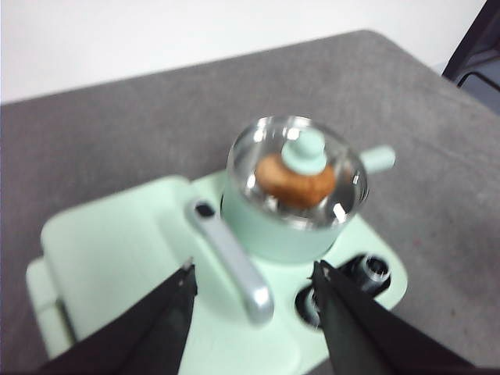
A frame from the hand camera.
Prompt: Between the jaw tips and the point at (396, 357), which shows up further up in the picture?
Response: The jaw tips

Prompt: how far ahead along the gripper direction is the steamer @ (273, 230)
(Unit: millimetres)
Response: 217 mm

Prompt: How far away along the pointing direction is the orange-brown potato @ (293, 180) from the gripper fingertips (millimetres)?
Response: 265 mm

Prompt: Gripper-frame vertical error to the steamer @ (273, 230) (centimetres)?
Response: 9.6 cm down

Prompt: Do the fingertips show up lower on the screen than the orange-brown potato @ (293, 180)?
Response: Yes

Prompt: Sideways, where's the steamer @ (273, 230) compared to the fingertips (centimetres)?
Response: 1.7 cm right

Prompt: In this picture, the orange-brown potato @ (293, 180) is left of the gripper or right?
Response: Right

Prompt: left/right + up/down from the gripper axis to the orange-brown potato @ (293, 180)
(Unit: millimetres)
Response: 41 mm right / 59 mm down

